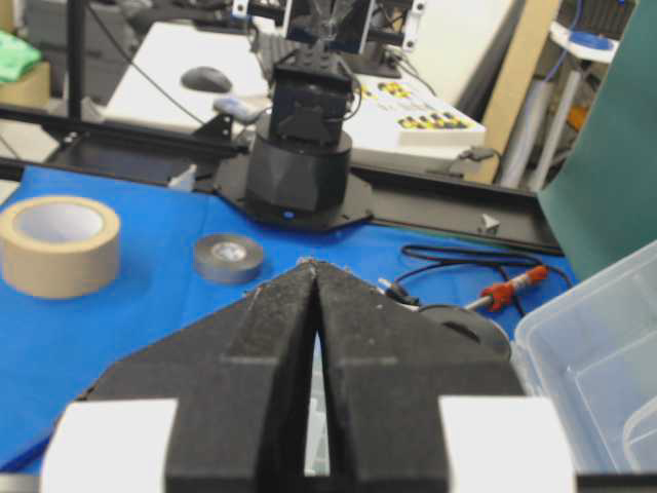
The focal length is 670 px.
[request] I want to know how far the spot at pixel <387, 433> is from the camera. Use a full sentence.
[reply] The z-distance from the camera to the spot at pixel <387, 433> is 7.8 cm.
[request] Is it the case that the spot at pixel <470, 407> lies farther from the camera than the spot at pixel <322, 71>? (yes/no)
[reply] No.
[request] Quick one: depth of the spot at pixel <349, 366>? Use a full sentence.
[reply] The distance between the lens and the spot at pixel <349, 366> is 8.4 cm.
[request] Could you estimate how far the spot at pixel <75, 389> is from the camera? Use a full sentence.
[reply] Along the camera's viewing axis, the spot at pixel <75, 389> is 51.8 cm out.
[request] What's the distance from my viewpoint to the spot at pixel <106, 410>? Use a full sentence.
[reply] Judging by eye, the spot at pixel <106, 410> is 7.9 cm from the camera.
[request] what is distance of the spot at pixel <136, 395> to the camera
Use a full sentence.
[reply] The spot at pixel <136, 395> appears at a camera distance of 8.2 cm.
